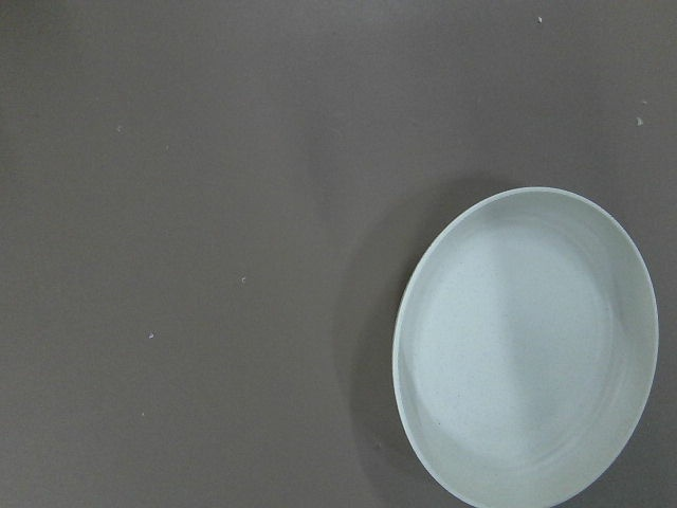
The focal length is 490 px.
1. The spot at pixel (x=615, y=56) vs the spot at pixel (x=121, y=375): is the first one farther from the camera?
yep
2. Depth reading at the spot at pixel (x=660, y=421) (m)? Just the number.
0.388
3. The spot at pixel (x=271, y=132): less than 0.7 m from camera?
yep
